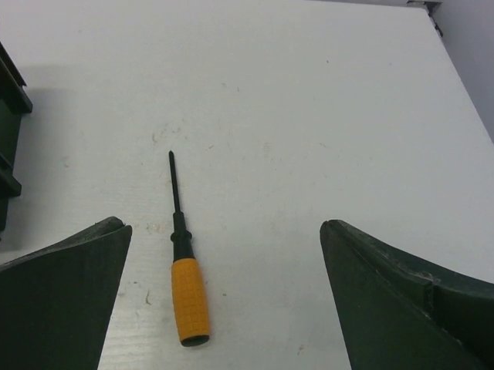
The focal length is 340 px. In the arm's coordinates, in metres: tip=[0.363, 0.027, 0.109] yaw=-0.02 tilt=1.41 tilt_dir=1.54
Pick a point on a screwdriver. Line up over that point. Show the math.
Screwdriver: at (188, 292)
Where the gripper would land: (216, 287)
Gap right in the image: about -0.019 m
Gap up in the image: about -0.009 m
Image right, in the arm's axes = (cos(yaw), sin(yaw)) = (cos(-0.02), sin(-0.02)) = (1.000, -0.020)
Image up, in the arm's axes = (-sin(yaw), cos(yaw)) = (0.020, 1.000)
Move = gap right * image right + gap up * image up = -0.019 * (1.000, -0.020) + (-0.009) * (0.020, 1.000) = (-0.019, -0.009) m
Target = tip + move = (0.363, 0.027) + (-0.019, -0.009) = (0.344, 0.018) m
Distance to move = sqrt((-0.019)^2 + (-0.009)^2) = 0.021 m
Lined up already (within 0.02 m)? 0.021 >= 0.02, so no
